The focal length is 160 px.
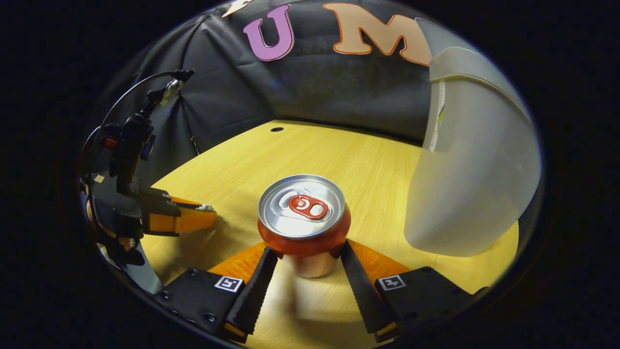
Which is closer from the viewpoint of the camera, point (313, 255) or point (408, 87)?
point (313, 255)

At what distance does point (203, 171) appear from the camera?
36.6 centimetres

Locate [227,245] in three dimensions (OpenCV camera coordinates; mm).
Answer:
(-125, 112, 192)

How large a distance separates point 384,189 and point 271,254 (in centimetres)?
24.3

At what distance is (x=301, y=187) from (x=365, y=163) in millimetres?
284

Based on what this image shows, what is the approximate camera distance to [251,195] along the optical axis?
28.0 centimetres

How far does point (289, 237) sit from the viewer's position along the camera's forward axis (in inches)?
3.39

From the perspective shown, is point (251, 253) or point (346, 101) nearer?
point (251, 253)

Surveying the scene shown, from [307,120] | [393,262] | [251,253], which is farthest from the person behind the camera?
[307,120]

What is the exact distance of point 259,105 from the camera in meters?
0.586

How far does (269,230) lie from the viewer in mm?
95

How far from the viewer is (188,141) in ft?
1.870

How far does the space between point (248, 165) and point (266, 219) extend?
320mm

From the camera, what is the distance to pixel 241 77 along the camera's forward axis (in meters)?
0.471

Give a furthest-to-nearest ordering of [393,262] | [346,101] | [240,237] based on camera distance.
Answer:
1. [346,101]
2. [240,237]
3. [393,262]

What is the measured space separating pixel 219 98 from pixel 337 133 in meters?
0.513

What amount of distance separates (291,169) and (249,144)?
241 millimetres

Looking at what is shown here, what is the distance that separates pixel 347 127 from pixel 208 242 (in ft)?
1.898

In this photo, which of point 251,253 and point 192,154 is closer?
point 251,253

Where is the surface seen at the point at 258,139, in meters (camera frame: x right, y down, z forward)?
(-0.182, -0.161, 0.510)

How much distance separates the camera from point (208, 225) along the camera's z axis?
0.203 metres

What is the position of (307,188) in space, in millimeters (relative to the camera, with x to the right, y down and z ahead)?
(-2, 7, 107)

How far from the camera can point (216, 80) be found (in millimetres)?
410
